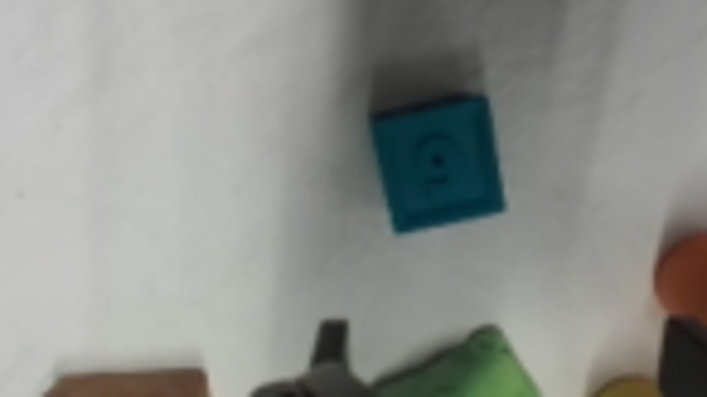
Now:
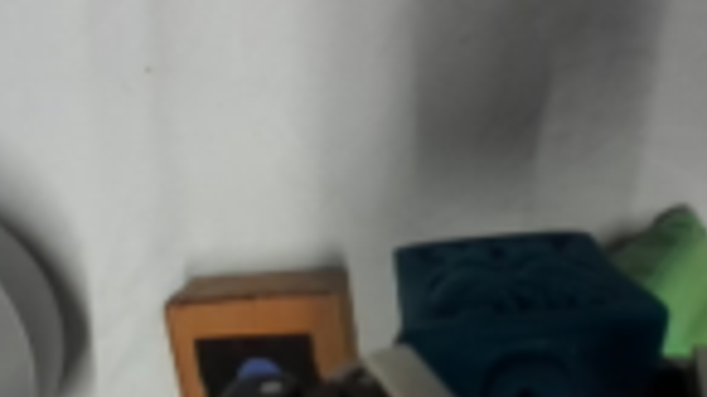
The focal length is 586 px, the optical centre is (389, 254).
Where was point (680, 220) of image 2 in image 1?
[485, 340]
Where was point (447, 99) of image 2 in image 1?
[293, 232]
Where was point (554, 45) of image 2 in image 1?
[383, 194]
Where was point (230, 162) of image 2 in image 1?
[96, 277]
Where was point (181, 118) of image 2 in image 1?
[50, 238]
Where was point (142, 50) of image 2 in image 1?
[13, 178]
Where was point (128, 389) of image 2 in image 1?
out of view
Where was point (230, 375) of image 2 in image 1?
out of view
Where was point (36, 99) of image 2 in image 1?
out of view
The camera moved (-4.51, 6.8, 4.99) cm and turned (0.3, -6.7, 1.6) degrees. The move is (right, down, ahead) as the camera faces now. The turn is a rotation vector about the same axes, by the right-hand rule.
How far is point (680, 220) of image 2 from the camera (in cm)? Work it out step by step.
In image 1: (485, 340)
Lens distortion: small
With the camera's turn undone = (485, 340) rotated by (-0.3, 6.7, -1.6) degrees = (560, 342)
Parallax in y = 342 - 220 = 122 px
Pixels from centre = 342 - 254 = 88 px
Depth = (focal length × move down - pixels from centre × move ahead) / parallax = (586 × 6.8 - 88 × 4.99) / 122 = (3984.8 - 439.12) / 122 = 3545.68 / 122 = 29.1 cm
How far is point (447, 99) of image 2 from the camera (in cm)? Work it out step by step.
In image 1: (293, 232)
Lens distortion: small
With the camera's turn undone = (293, 232) rotated by (-0.3, 6.7, -1.6) degrees = (362, 237)
Parallax in y = 237 - 99 = 138 px
Pixels from centre = 237 - 254 = -17 px
Depth = (focal length × move down - pixels from centre × move ahead) / parallax = (586 × 6.8 - (-17) × 4.99) / 138 = (3984.8 - (-84.83)) / 138 = 4069.63 / 138 = 29.5 cm
